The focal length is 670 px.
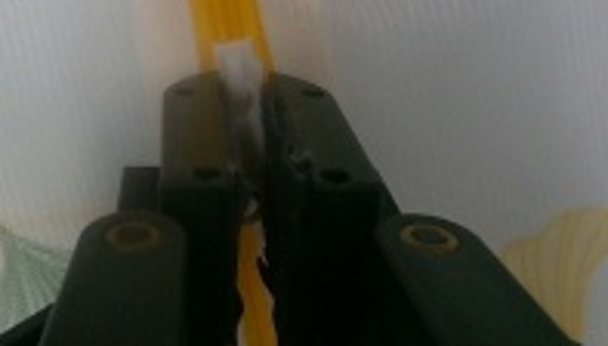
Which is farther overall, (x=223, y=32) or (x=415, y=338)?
(x=223, y=32)

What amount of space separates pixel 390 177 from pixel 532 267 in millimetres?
38

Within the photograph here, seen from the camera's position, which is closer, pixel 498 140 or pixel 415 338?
pixel 415 338

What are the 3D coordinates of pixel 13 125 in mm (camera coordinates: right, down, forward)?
(-54, -9, 118)

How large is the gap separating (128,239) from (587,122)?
0.099 meters

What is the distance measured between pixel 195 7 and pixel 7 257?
63 millimetres

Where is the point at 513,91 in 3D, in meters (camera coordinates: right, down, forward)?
(0.038, -0.016, 0.134)

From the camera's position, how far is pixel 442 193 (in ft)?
0.429

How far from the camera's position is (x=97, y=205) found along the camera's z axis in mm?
122

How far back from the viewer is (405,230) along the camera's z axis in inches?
3.00

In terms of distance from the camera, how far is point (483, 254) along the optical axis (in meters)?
0.073

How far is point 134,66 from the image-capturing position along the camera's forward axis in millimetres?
105

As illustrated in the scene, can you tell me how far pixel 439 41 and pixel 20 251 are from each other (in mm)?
89

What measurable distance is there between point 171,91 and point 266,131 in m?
0.017

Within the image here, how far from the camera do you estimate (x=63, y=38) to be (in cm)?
11.6

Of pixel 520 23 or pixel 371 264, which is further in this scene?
pixel 520 23

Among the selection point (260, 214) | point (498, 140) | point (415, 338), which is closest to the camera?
point (415, 338)

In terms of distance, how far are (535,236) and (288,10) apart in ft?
0.227

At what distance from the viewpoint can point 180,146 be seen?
3.24 inches

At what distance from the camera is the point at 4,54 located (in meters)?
0.114

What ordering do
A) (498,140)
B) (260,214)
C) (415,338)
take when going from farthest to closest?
1. (498,140)
2. (260,214)
3. (415,338)

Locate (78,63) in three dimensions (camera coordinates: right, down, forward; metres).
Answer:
(-0.041, -0.020, 0.117)

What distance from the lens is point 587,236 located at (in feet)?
0.473
